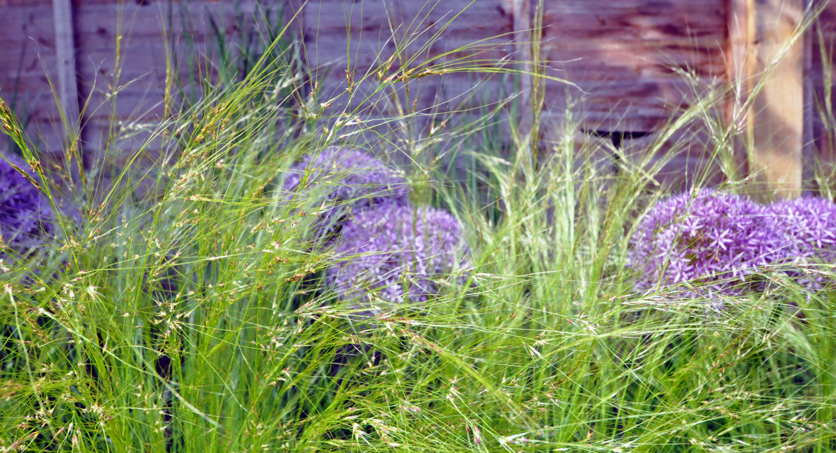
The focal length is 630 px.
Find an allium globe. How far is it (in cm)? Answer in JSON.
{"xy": [706, 243], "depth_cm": 69.4}
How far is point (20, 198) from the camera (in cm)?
74.5
